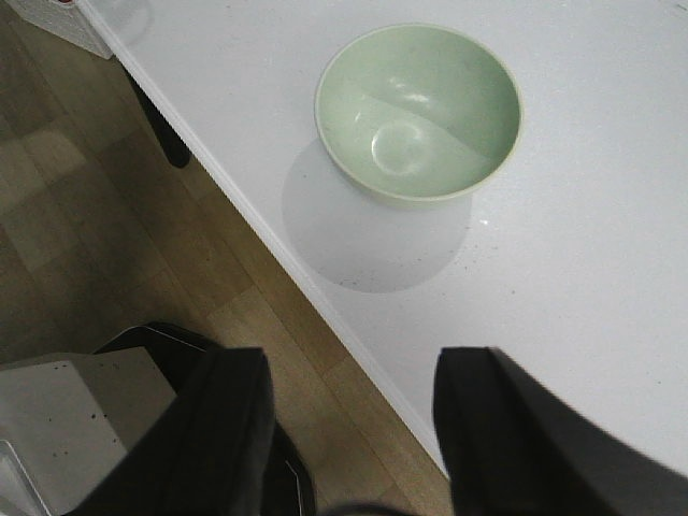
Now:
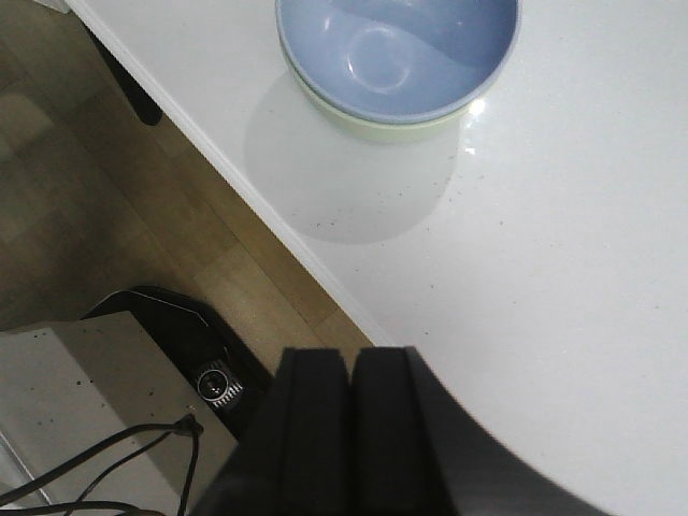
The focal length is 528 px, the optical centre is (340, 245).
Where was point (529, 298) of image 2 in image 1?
[535, 365]
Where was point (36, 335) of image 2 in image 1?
[56, 367]
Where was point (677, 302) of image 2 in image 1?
[676, 379]
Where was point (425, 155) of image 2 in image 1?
[442, 224]
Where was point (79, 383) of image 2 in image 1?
[93, 416]
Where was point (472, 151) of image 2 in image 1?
[486, 223]
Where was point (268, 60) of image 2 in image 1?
[303, 130]
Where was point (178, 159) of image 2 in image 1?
[202, 201]
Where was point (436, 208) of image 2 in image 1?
[451, 274]
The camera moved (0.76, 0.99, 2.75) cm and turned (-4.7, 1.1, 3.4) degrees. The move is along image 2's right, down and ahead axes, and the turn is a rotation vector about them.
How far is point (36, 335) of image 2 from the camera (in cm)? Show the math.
Same point in image 1: (56, 367)
Lens distortion: small
With the camera's turn undone = (56, 367) rotated by (4.7, -1.1, -3.4) degrees = (54, 340)
Parallax in x = 54 - 36 = 18 px
Pixels from centre = 54 - 340 = -286 px
Depth = (focal length · move right - pixels from centre · move ahead) / parallax = (528 · 0.76 - (-286) · 2.75) / 18 = (401.28 - (-786.5)) / 18 = 1187.78 / 18 = 66.0 cm
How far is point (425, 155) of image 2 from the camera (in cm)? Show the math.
Same point in image 1: (442, 224)
Lens distortion: small
With the camera's turn undone = (442, 224) rotated by (4.7, -1.1, -3.4) degrees = (429, 175)
Parallax in y = 175 - 155 = 20 px
Pixels from centre = 175 - 245 = -70 px
Depth = (focal length · move down - pixels from centre · move ahead) / parallax = (528 · 0.99 - (-70) · 2.75) / 20 = (522.72 - (-192.5)) / 20 = 715.22 / 20 = 35.8 cm
